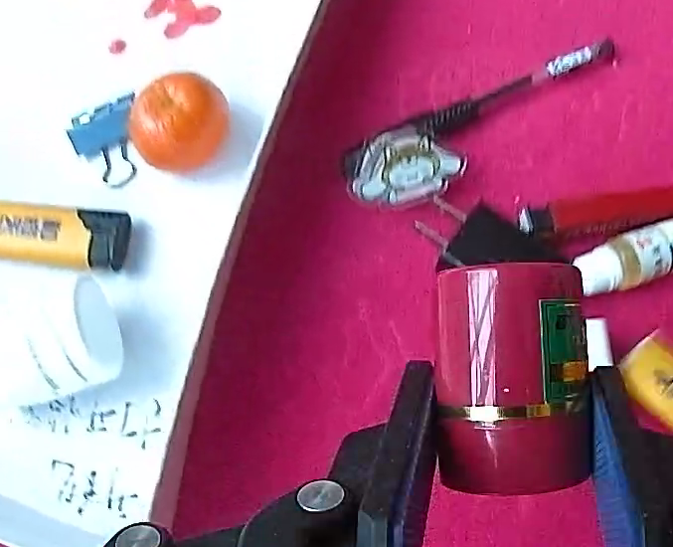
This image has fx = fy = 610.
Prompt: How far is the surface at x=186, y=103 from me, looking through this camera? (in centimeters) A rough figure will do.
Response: Approximately 22 centimeters

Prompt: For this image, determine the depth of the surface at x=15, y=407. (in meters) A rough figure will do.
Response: Approximately 0.22 meters

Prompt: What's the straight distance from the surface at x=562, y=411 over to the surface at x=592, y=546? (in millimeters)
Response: Approximately 136 millimeters

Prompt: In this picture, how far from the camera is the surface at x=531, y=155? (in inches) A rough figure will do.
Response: Approximately 10 inches

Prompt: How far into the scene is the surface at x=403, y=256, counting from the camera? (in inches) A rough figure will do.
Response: Approximately 9 inches

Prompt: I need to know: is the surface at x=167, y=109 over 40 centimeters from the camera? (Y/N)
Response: N

